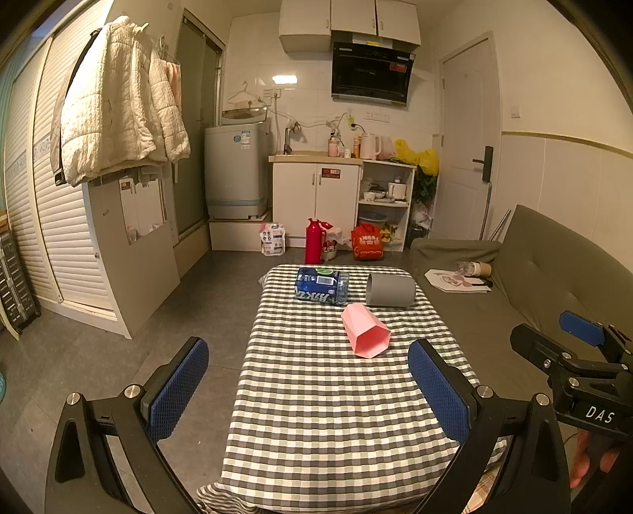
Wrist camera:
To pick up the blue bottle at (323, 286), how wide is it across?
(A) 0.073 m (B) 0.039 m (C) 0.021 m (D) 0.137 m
(A) 0.073 m
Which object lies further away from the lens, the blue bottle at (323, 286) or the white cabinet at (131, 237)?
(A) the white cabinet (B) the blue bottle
(A) the white cabinet
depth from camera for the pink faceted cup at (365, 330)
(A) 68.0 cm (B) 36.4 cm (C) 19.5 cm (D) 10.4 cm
(B) 36.4 cm
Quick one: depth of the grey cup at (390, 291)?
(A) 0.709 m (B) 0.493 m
(B) 0.493 m
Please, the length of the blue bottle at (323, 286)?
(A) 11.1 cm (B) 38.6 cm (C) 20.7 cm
(A) 11.1 cm
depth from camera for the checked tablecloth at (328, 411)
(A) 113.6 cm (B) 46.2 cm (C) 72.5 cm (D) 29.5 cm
(D) 29.5 cm
